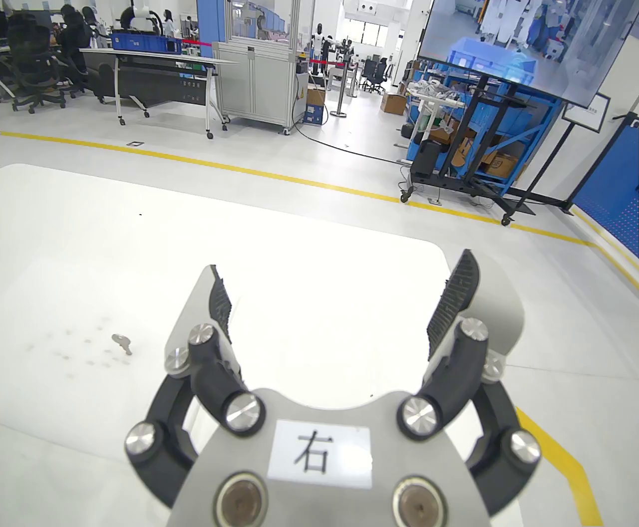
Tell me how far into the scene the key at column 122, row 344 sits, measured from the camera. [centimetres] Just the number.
25.8

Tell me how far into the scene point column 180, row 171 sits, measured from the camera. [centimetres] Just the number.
205.1

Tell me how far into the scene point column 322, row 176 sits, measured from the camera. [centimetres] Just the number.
233.1

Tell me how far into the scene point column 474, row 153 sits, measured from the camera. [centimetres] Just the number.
221.8

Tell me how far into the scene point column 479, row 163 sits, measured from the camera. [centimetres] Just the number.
237.7

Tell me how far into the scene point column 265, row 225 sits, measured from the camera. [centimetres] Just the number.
47.3

